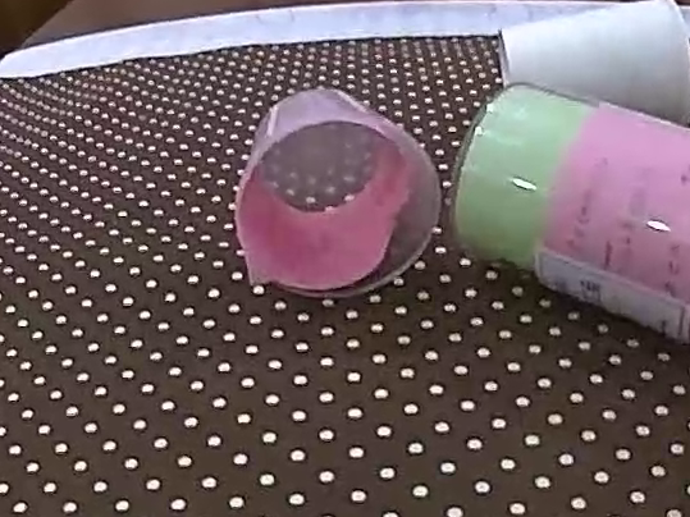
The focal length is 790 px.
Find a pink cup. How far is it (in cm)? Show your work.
Pixel: (336, 207)
Edges: (244, 171), (437, 226)
Size in pixels = √((437 − 244)² + (226 − 171)²) = 201 px
Real size ≈ 7.0 cm
Depth = focal length × real size / size in pixels = 790 × 7.0 / 201 = 27.5 cm
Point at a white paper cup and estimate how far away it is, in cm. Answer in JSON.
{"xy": [604, 54], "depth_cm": 35.0}
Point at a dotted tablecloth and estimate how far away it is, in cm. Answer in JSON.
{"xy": [329, 490], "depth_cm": 21.8}
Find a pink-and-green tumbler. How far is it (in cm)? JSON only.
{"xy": [662, 220], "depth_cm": 22.9}
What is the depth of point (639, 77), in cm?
35.2
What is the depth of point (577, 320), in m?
0.278
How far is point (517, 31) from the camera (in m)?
0.362
